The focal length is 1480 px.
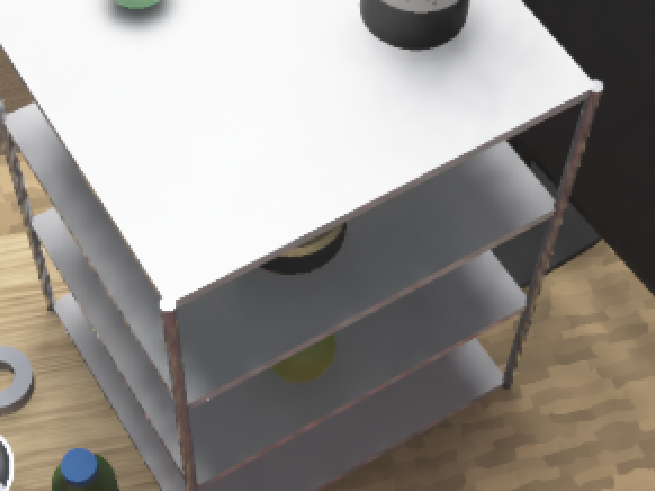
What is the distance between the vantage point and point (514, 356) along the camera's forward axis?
134.5 cm

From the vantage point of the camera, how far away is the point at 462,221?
3.710 ft

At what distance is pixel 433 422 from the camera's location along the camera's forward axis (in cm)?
137.1

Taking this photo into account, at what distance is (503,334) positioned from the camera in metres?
1.433

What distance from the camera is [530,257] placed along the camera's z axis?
57.76 inches

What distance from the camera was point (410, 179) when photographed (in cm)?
96.9

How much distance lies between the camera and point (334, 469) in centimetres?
134.3

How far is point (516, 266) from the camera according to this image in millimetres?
1461

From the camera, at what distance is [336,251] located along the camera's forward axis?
43.44 inches

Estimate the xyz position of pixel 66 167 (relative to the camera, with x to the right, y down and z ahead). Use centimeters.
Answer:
(-20.2, -6.0, 114.6)
